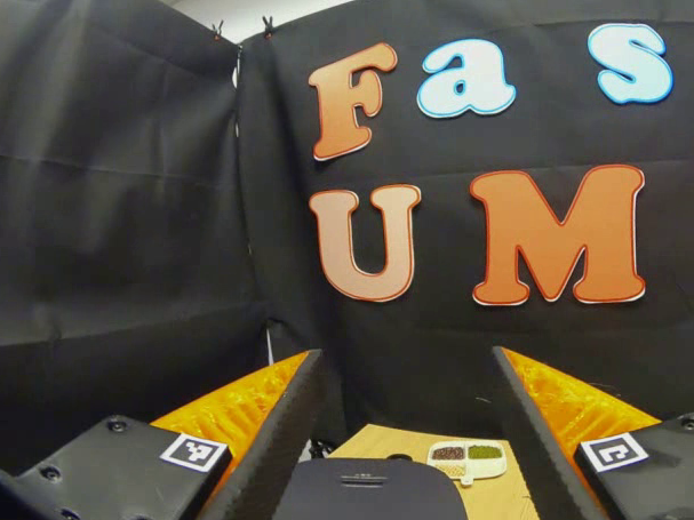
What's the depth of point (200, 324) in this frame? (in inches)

36.9 inches

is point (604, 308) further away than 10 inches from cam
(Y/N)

Y

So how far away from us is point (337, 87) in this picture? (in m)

0.940 metres

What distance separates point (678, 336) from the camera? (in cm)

49.7 centimetres

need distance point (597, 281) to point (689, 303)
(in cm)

22.3 centimetres

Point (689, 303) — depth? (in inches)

19.0 inches

